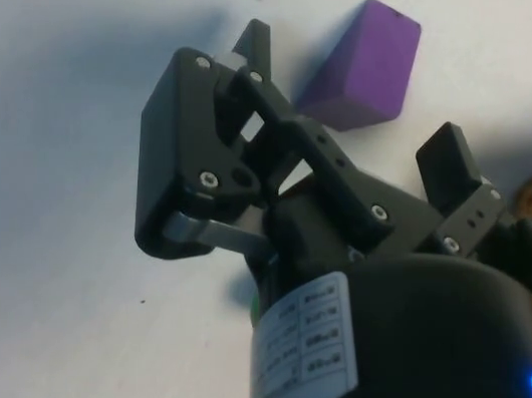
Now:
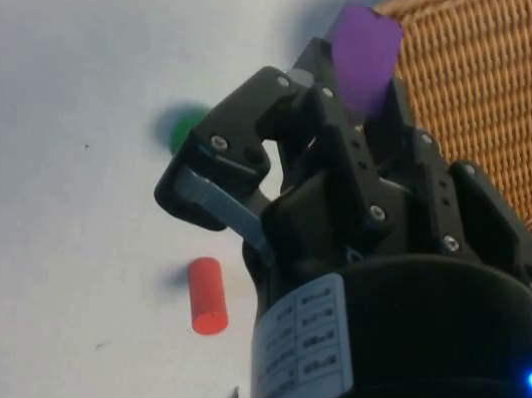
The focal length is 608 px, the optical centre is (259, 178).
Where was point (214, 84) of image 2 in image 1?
hidden
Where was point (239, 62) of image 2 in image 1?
hidden
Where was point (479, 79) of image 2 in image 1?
out of view
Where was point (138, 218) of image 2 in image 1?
[193, 369]
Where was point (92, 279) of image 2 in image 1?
out of view
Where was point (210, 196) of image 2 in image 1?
moved
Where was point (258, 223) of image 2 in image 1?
moved
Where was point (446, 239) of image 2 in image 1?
on the gripper
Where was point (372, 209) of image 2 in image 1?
moved
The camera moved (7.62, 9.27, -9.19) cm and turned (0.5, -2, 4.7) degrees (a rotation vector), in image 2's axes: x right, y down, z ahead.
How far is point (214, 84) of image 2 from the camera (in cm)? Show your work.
Match in image 1: hidden, so can't triangulate
Depth by eye: about 40.9 cm
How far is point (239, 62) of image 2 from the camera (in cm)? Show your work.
Match in image 1: hidden, so can't triangulate
Depth by eye: about 40.1 cm
